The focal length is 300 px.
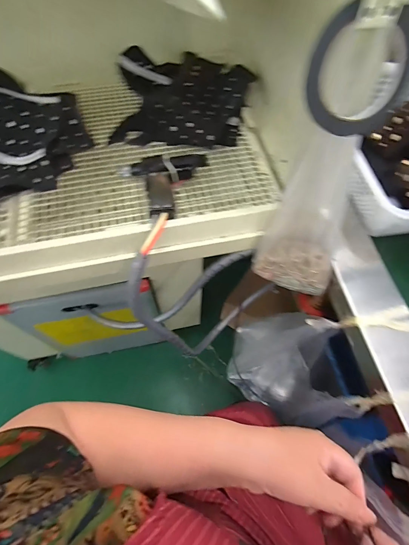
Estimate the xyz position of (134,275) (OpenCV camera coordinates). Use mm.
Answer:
(-100, 5, 429)

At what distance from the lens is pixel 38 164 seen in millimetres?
511

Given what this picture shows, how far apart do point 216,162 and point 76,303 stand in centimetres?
47.2

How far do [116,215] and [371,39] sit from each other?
39.3cm

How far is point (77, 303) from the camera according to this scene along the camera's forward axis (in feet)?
2.405

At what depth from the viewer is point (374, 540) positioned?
240 mm

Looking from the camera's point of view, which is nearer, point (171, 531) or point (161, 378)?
point (171, 531)

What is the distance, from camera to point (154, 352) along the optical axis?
1137mm

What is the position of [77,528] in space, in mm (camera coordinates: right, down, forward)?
(-70, 142, 165)

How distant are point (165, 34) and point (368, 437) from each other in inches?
34.80

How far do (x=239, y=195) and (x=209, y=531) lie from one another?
1.455 feet

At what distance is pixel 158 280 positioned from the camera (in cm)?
74.3

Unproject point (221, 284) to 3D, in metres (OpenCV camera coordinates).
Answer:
(0.066, 0.047, 1.150)

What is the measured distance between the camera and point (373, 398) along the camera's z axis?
0.437 metres

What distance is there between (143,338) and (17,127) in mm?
798

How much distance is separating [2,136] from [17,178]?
8.8 cm

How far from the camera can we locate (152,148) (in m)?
0.568

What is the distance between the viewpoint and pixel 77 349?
108.1 centimetres

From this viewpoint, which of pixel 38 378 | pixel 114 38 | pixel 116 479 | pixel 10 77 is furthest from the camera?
pixel 38 378

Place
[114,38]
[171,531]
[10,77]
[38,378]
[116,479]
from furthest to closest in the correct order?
[38,378] > [114,38] > [10,77] > [116,479] > [171,531]

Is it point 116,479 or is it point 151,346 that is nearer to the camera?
point 116,479

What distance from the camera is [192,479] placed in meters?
0.260

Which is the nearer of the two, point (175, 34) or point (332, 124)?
point (332, 124)
